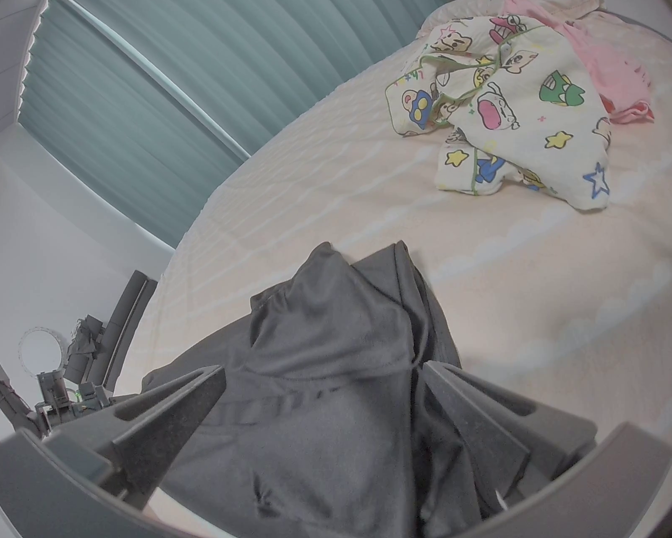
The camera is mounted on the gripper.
the spot at pixel x=271, y=128 distance to camera ... 1311mm
the spot at pixel x=266, y=260-the spot at pixel x=253, y=449 closer to camera ... the spot at pixel x=253, y=449
camera-nearest of the spot at pixel x=210, y=180 and the spot at pixel x=298, y=431 ... the spot at pixel x=298, y=431
distance from camera to the spot at pixel x=263, y=339 ... 209mm
direct distance the spot at pixel x=210, y=180–the spot at pixel x=263, y=339 ... 1849mm
point-to-point distance the spot at pixel x=298, y=431–the spot at pixel x=253, y=449 ... 56mm
